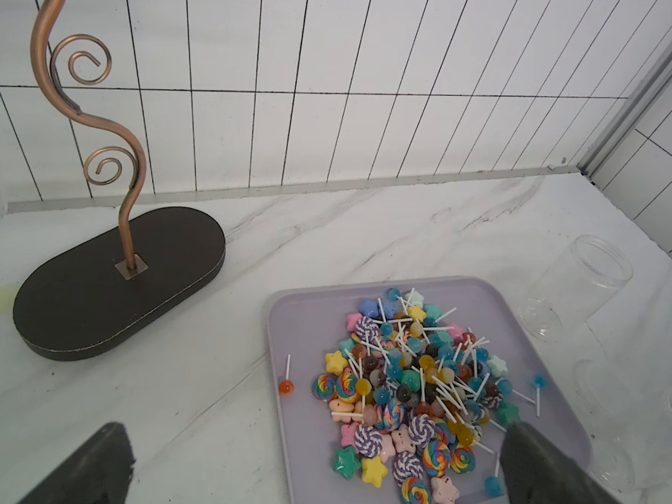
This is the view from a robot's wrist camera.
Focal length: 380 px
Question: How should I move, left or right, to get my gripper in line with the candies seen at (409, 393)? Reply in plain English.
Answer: Horizontally, the candies seen at (409, 393) is offset from the gripper to the right.

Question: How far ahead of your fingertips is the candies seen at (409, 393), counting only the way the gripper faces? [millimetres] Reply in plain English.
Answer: Moving straight along its axis, the tool tip reaches the level of the candies seen at (409, 393) after 185 mm.

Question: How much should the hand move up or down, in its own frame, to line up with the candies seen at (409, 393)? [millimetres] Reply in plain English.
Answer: The up/down offset of the candies seen at (409, 393) from the tool axis, in the end effector's frame, is 201 mm down.

